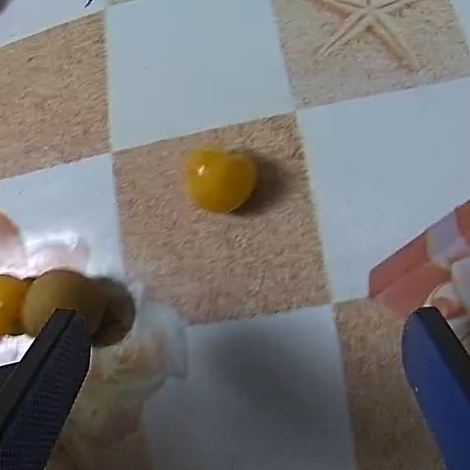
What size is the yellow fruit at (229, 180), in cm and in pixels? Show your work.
Real size: about 2.2 cm
Edges: (183, 180), (258, 180)
Size in pixels = 258 - 183 = 75 px
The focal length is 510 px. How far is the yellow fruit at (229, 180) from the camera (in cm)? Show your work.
Depth = focal length * real size / size in pixels = 510 * 2.2 / 75 = 15.0 cm
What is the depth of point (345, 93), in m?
0.167
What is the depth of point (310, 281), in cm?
15.3
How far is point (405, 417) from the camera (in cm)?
13.7
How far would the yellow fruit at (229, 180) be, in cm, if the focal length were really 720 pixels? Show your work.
Depth = focal length * real size / size in pixels = 720 * 2.2 / 75 = 21.1 cm
